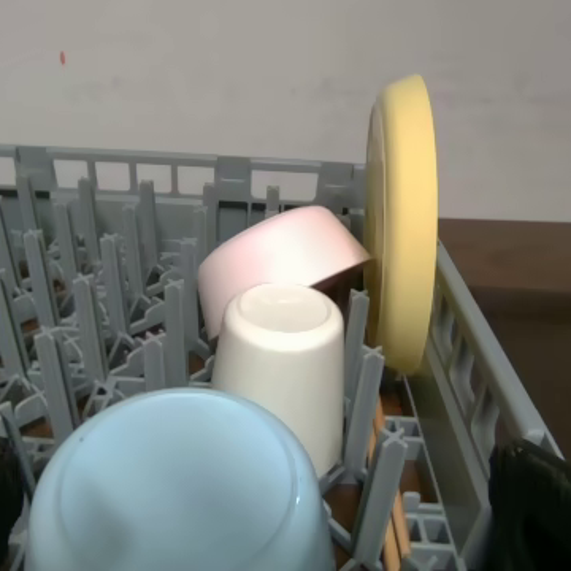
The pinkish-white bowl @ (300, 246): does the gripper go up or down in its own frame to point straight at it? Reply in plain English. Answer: In the end effector's frame, pointing straight at the pinkish-white bowl @ (300, 246) requires the gripper to move down.
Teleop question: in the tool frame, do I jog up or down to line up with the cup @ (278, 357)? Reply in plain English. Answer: For pointing at the cup @ (278, 357), the required vertical shift in the gripper's frame is down.
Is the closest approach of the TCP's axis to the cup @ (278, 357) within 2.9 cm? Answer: no
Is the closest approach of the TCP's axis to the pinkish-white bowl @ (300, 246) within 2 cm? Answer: no
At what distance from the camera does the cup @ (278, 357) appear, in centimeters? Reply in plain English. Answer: Seen from the camera, the cup @ (278, 357) lies at a depth of 22.8 cm.
